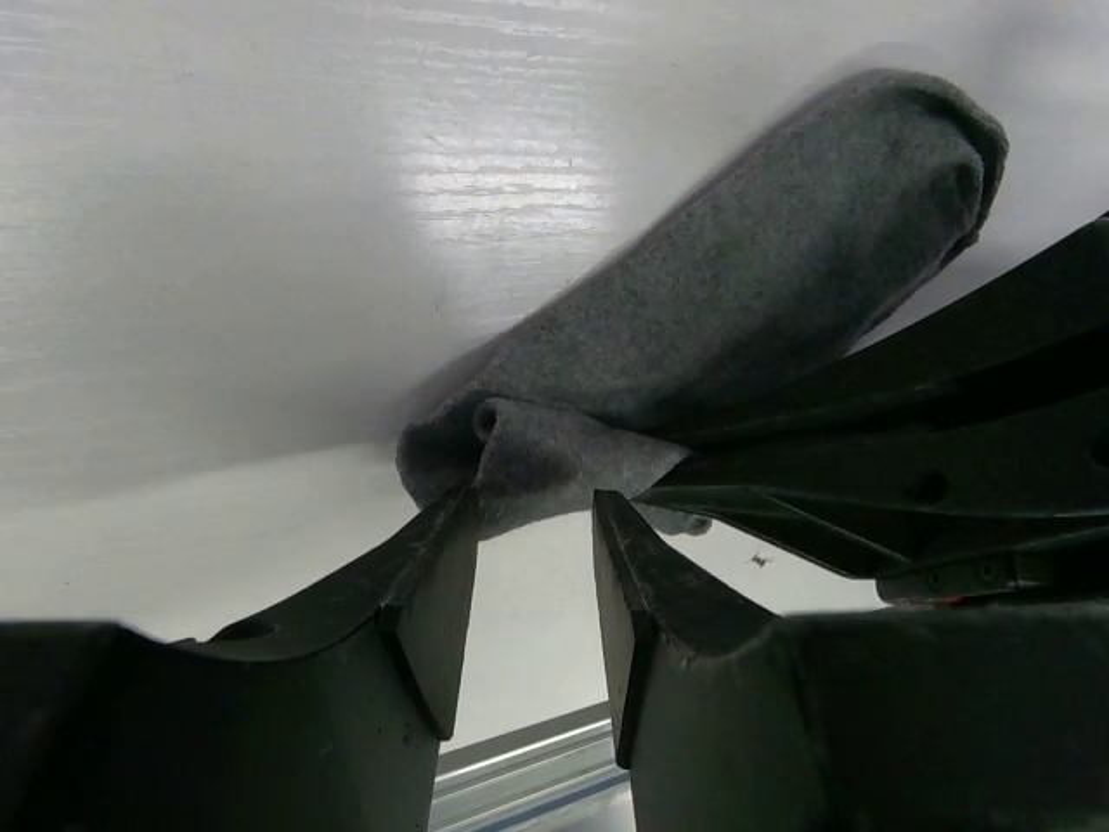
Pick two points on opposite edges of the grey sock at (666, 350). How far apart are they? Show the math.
Actual size ≈ 15.9 cm
Endpoints: (481, 494), (978, 109)
Size in the image = sqrt((978 - 481)^2 + (494 - 109)^2) = 629 px
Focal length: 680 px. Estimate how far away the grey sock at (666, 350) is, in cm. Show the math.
Depth = focal length * actual size / size in the image = 680 * 15.9 / 629 = 17.2 cm
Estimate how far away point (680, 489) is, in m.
0.179
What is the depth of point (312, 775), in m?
0.063
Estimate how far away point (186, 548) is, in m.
0.157
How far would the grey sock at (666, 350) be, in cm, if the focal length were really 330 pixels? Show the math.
Depth = focal length * actual size / size in the image = 330 * 15.9 / 629 = 8.3 cm
